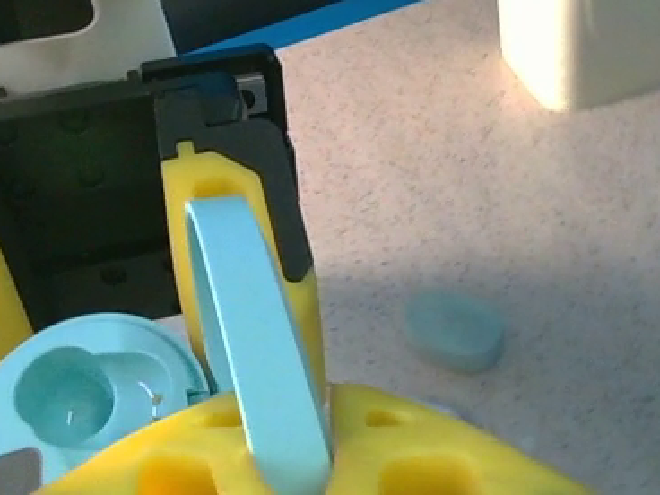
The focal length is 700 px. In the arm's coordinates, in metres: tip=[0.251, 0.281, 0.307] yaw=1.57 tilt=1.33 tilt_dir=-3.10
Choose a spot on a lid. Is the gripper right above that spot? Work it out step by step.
Lid: pixel (262, 336)
Spot straight below the gripper: (308, 422)
Offset right in the image ≈ -0.002 m
Offset up in the image ≈ 0.000 m
Image right, in the arm's axes = (cos(yaw), sin(yaw)) = (cos(1.57), sin(1.57)) = (0.001, 1.000)
Image up, in the arm's axes = (-sin(yaw), cos(yaw)) = (-1.000, 0.001)
Move = offset right × image right + offset up × image up = -0.002 × (0.001, 1.000) + 0.000 × (-1.000, 0.001) = (0.000, -0.002) m
New position = tip + move = (0.251, 0.281) + (0.000, -0.002) = (0.251, 0.279) m
Length of the move = √(0.000² + (-0.002)²) = 0.002 m
Lined up (within 0.02 m)? 0.002 < 0.02, so yes
